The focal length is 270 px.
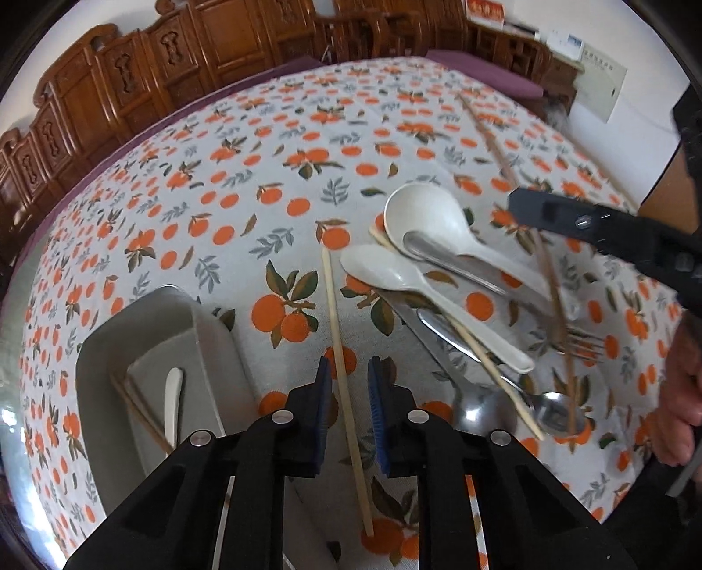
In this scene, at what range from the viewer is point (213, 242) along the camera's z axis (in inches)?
8.42

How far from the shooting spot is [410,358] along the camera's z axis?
0.16 metres

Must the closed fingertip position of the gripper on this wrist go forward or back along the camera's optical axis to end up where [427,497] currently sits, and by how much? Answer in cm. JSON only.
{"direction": "back", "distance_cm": 8.1}

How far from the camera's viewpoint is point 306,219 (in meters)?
0.21

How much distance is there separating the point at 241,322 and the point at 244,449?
126 millimetres

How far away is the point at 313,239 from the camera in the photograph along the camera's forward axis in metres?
0.20

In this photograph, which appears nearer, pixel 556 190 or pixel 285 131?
pixel 556 190

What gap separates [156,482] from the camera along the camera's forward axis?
4.5 centimetres

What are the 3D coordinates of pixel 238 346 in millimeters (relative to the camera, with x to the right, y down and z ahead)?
(-76, 33, 171)

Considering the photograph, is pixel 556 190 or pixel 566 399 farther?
pixel 556 190

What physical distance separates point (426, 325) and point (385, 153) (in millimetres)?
188

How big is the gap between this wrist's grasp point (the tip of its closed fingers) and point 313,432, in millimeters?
55

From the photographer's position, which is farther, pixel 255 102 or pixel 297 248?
pixel 255 102

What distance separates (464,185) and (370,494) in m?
0.26

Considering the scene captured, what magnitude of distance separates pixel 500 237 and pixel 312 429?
202mm

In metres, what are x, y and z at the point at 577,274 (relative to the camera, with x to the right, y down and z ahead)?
(0.200, -0.021, 0.176)

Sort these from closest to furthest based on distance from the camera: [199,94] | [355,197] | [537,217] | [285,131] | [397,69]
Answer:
1. [537,217]
2. [355,197]
3. [285,131]
4. [397,69]
5. [199,94]

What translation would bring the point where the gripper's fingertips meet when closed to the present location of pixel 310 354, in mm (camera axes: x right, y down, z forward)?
(-25, 1, 36)

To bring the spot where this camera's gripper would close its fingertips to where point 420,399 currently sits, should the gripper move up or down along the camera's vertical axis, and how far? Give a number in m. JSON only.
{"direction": "down", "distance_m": 0.025}

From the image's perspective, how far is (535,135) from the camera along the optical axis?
0.910 ft

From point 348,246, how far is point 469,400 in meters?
0.14

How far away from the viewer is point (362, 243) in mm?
200

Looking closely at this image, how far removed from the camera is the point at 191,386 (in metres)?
0.16

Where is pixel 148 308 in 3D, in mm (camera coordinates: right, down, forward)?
(-128, 7, 136)

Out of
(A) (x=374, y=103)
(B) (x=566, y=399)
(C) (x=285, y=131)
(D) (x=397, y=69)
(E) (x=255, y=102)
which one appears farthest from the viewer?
(D) (x=397, y=69)

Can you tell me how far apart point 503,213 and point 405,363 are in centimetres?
16.3

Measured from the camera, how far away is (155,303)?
13.5cm
